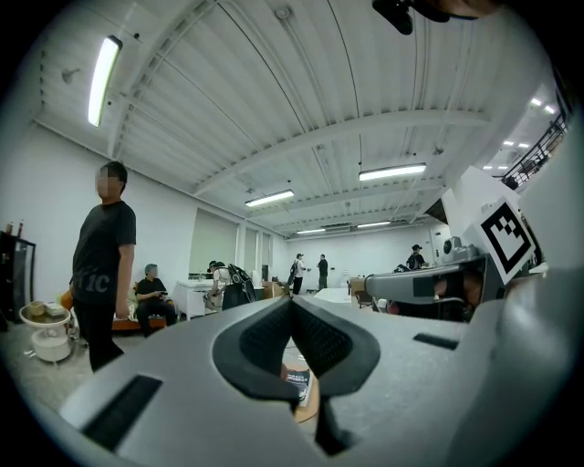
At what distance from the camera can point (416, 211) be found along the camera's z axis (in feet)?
11.77

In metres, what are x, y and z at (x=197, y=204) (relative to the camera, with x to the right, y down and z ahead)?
(-2.208, -0.631, 2.864)

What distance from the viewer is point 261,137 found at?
166.1cm

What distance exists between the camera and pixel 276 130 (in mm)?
1569

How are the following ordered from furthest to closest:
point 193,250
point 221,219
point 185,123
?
point 221,219 → point 193,250 → point 185,123

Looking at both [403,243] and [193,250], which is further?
[403,243]

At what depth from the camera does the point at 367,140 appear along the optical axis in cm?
166.2

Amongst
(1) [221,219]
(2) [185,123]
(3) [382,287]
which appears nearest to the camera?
(3) [382,287]

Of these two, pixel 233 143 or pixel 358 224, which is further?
pixel 358 224

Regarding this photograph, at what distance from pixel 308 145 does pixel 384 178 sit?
2.01 metres

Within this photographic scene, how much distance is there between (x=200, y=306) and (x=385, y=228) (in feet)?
19.29

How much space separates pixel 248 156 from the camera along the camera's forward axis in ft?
6.54

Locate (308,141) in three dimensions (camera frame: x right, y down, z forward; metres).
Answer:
(0.224, -1.130, 1.549)

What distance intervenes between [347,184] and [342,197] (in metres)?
0.39

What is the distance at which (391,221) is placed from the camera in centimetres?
424.5

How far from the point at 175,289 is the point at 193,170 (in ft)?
7.75

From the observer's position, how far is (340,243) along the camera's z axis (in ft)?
16.19

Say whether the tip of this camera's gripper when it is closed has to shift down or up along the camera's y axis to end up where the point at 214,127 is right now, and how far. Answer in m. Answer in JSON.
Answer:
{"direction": "up", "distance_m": 1.413}

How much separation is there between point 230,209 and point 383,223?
501.0cm

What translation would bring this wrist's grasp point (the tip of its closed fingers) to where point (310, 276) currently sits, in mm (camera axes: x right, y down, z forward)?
(752, 1713, 5056)

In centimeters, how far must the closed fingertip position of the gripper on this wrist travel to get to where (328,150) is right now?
229.9

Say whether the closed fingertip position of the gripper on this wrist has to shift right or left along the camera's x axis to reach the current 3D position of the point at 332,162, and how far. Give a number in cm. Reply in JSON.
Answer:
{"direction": "right", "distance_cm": 70.9}

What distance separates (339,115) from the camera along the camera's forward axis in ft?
4.36

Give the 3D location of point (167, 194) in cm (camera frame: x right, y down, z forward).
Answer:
(-251.5, -74.9, 219.9)

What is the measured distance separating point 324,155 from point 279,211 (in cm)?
210.6

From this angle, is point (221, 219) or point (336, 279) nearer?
point (221, 219)

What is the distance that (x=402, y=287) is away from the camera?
11.0 cm
